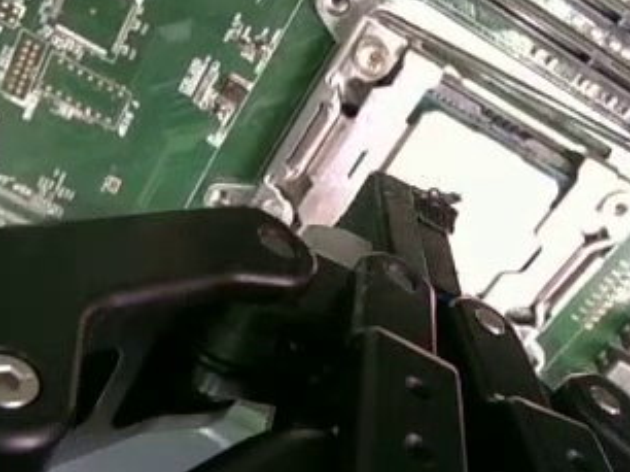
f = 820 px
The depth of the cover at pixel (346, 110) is 18.8 cm.
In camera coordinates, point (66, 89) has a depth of 19.5 cm.
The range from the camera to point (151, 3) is 18.4 cm.
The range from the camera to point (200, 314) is 10.2 cm.
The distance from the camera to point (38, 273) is 8.6 cm.
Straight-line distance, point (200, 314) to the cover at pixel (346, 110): 9.6 cm.
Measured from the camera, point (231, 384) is 10.8 cm away.
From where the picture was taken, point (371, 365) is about 9.2 cm away.
